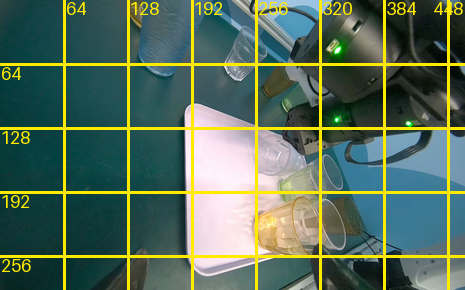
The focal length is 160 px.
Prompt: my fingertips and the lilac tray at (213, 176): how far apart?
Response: The lilac tray at (213, 176) is 18.9 cm away.

